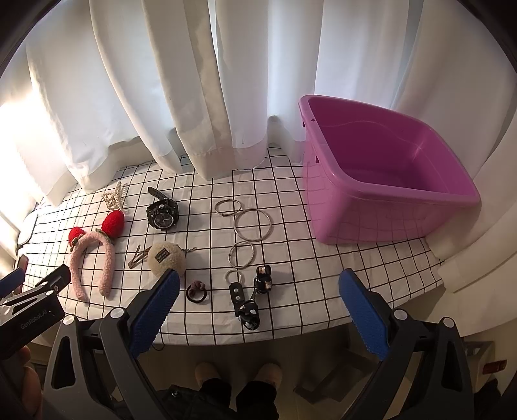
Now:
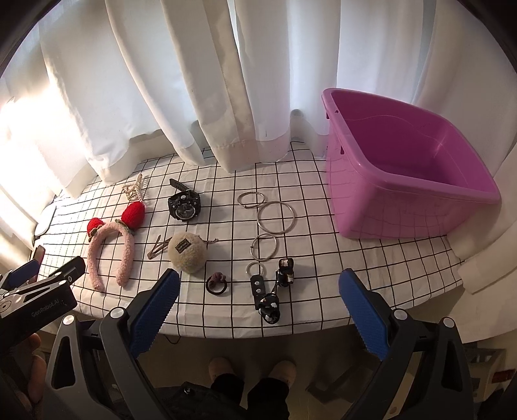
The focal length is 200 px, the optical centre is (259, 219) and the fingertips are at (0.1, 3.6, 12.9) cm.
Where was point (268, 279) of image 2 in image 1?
[246, 286]
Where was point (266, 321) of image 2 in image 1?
[246, 328]
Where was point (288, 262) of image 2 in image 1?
[265, 269]
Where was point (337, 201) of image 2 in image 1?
[314, 207]
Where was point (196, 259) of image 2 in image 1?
[175, 268]
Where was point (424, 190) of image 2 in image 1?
[400, 198]
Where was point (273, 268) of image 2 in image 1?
[251, 276]
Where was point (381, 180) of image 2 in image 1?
[355, 190]
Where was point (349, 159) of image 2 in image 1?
[323, 169]
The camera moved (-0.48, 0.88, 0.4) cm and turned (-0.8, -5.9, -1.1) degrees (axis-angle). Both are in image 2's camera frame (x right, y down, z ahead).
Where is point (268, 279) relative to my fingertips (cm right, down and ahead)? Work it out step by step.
Match in image 1: (246, 286)
Lens distortion: small
Without the rotation = (246, 286) rotated by (0.8, 5.9, 1.1) degrees = (265, 283)
Disparity in y = 283 − 279 = 4 px, too small to triangulate
Depth by eye ≈ 31.5 cm
Right of the camera ≈ 1.4 cm
Down from the camera ≈ 9.7 cm
From the fingertips = (right, down, depth) − fingertips = (1.4, 9.7, 31.5) − (0.1, 3.6, 12.9) = (1.3, 6.1, 18.6) cm
Between the fingers? no
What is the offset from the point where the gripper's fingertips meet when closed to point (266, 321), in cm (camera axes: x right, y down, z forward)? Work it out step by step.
Match in image 1: (246, 328)
Lens distortion: too large to triangulate
Depth by eye ≈ 26.8 cm
Right of the camera ≈ 1.0 cm
Down from the camera ≈ 15.1 cm
From the fingertips = (right, down, depth) − fingertips = (1.0, 15.1, 26.8) − (0.1, 3.6, 12.9) = (0.9, 11.5, 13.9) cm
Between the fingers? no
